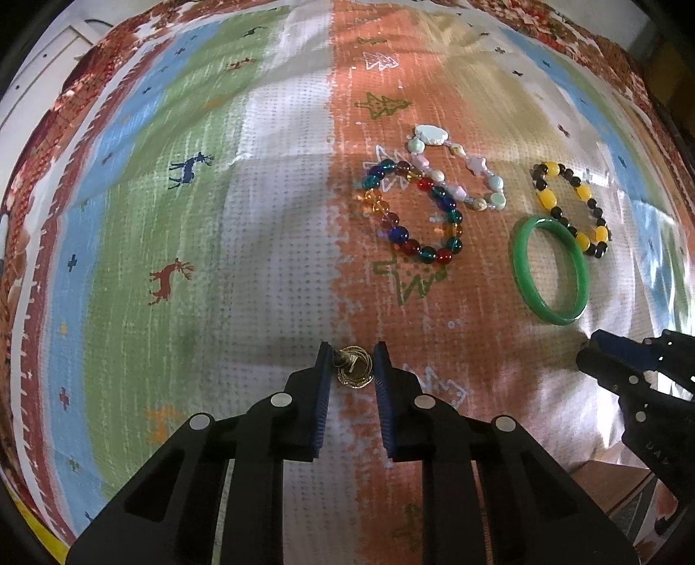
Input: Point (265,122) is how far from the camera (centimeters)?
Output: approximately 15.9 centimeters
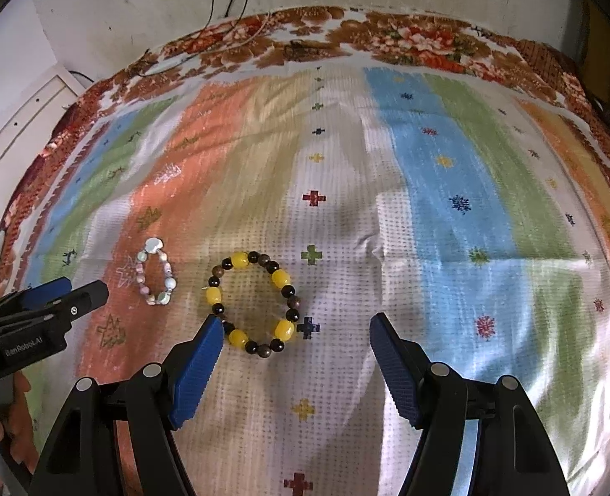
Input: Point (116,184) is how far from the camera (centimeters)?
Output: approximately 30.4 centimeters
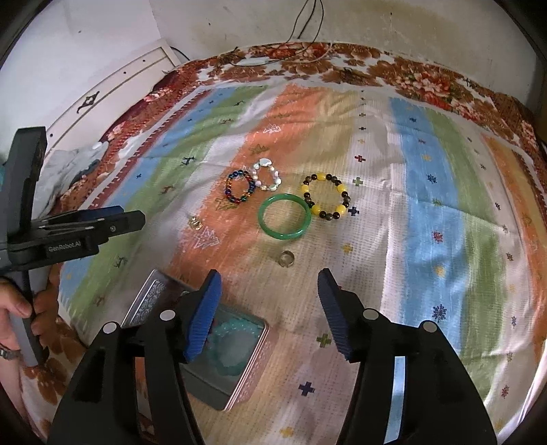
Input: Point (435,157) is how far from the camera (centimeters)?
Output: approximately 31.4 centimeters
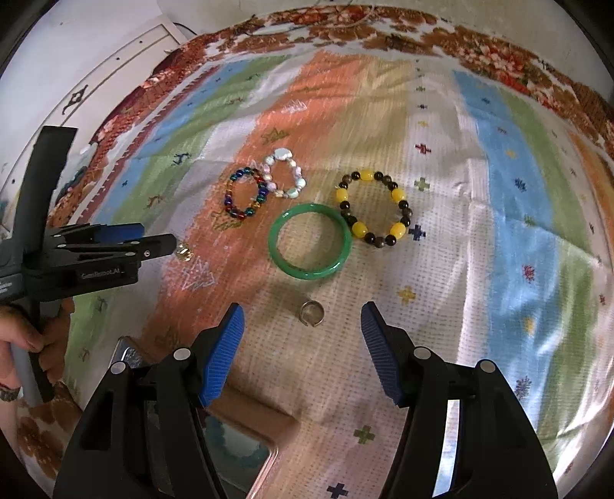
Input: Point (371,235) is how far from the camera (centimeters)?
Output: approximately 19.7 centimeters
